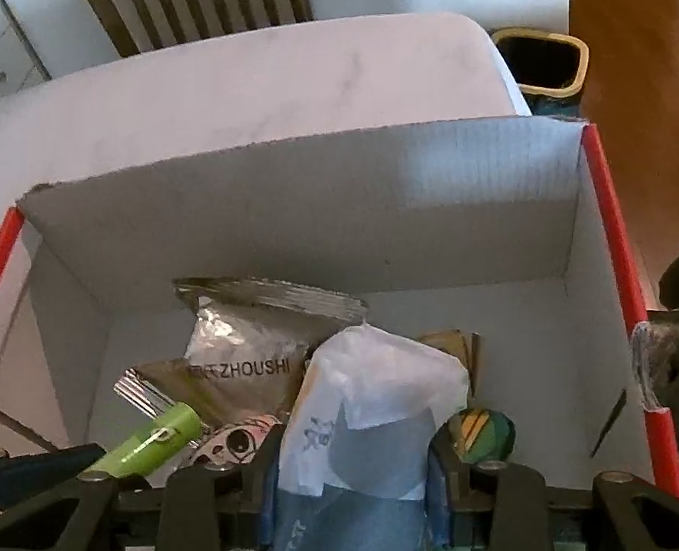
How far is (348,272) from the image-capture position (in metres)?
0.289

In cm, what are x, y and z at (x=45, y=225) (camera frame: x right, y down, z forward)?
(-15.2, -2.7, 26.7)

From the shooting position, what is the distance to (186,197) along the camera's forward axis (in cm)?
25.3

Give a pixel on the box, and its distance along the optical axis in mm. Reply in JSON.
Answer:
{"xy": [299, 204], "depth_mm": 254}

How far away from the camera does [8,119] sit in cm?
53.6

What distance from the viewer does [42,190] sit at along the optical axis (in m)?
0.249

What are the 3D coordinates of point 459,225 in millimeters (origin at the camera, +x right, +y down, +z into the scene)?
(55, -23, 258)

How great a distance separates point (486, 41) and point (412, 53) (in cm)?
6.2

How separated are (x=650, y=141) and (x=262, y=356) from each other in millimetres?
1412

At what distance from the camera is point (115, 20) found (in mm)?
1031

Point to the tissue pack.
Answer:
[360, 443]

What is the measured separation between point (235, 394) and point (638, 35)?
1901 mm

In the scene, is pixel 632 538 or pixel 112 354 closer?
pixel 632 538

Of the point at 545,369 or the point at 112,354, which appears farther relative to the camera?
the point at 112,354

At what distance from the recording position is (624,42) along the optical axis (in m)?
1.576

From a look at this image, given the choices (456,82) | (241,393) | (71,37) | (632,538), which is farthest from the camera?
(71,37)

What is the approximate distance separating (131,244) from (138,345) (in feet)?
0.226

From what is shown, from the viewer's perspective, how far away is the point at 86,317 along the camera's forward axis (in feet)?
1.003

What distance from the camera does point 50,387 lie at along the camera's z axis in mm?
268
